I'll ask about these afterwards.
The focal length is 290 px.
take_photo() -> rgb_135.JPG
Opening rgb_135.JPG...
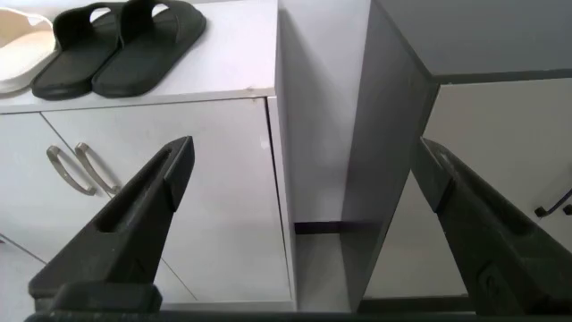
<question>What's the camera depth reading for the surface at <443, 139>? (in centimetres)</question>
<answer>35.6 cm</answer>
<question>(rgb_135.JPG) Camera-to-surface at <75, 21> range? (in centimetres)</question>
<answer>38.0 cm</answer>
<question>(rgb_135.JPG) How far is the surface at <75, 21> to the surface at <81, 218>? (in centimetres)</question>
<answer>27.6 cm</answer>
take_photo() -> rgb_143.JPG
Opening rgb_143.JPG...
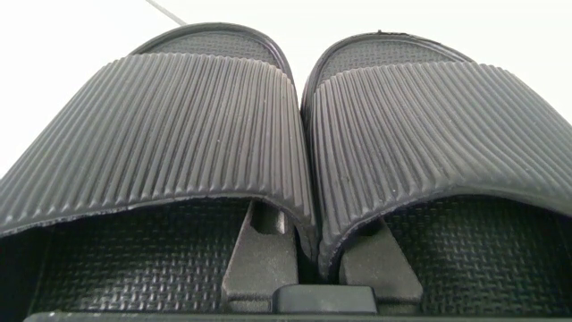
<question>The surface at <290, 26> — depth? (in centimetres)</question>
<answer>29.8 cm</answer>
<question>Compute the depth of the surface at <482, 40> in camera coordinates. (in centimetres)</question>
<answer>27.6 cm</answer>
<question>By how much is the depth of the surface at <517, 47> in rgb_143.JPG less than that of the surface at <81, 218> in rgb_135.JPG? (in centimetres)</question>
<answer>16.3 cm</answer>
